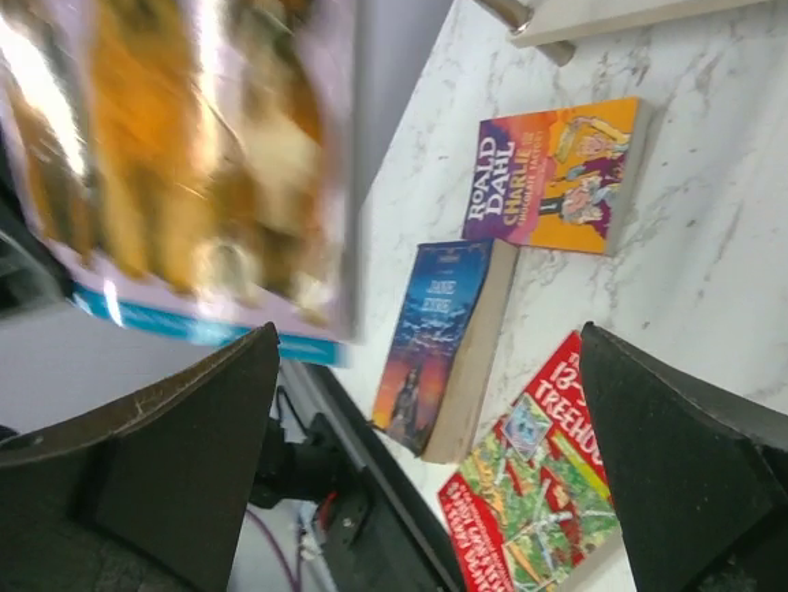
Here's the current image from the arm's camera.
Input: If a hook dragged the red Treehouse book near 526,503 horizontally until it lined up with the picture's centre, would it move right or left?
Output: left
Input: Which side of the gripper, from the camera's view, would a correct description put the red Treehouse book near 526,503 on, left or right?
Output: right
